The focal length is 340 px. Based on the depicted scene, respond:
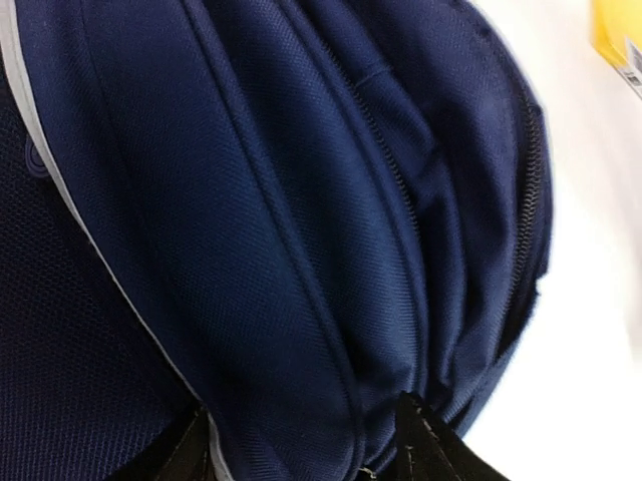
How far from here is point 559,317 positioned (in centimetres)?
14.9

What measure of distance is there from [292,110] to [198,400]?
0.082 meters

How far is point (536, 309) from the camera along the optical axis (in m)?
0.144

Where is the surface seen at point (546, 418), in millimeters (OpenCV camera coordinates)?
(135, 106, 145)

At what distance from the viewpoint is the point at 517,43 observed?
158 mm

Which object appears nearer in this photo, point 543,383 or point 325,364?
point 325,364

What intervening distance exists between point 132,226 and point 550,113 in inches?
8.32

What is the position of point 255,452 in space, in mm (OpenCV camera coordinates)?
(-16, 60, 80)

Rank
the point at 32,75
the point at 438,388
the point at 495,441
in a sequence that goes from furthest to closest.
the point at 495,441
the point at 438,388
the point at 32,75

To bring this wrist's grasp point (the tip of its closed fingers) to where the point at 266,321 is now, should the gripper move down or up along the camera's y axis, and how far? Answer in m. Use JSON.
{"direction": "up", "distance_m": 0.030}

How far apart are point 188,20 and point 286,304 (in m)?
0.085

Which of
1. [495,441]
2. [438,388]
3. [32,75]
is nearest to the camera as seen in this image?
[32,75]

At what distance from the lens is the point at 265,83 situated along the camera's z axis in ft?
0.291

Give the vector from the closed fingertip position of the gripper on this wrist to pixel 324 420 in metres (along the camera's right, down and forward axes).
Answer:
(0.003, 0.000, -0.009)

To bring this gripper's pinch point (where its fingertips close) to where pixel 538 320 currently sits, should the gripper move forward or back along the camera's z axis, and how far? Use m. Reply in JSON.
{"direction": "forward", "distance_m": 0.053}

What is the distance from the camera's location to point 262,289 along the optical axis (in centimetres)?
8.3

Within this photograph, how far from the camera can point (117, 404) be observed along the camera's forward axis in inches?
3.06

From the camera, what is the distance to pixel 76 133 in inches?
2.88

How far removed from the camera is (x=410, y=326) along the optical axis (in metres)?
0.095

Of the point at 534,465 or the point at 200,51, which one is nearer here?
the point at 200,51

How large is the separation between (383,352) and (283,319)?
31 mm

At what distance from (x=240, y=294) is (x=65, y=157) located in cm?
5.9

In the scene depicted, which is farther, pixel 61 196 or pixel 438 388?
pixel 438 388

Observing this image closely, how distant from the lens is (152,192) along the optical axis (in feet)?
0.263

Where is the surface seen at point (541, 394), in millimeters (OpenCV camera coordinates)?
(126, 89, 145)

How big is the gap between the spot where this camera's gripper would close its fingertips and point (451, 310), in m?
0.056

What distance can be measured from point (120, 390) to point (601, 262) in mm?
244
